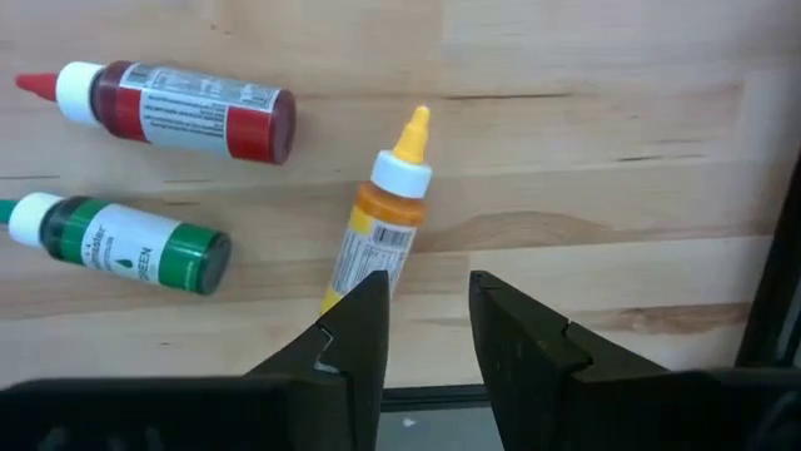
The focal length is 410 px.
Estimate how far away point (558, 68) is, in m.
0.193
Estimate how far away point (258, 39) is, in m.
0.189
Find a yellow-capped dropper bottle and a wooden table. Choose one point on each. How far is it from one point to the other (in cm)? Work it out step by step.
Yellow-capped dropper bottle: at (379, 226), depth ≈ 18.8 cm
Wooden table: at (601, 138), depth ≈ 20.6 cm
Offset in the image plane ≈ 12.0 cm
Depth offset = 20.6 - 18.8 = 1.8 cm
Total distance = sqrt(offset in the image plane^2 + depth offset^2) = sqrt(12.0^2 + 1.8^2) = 12.1 cm
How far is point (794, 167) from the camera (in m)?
0.210
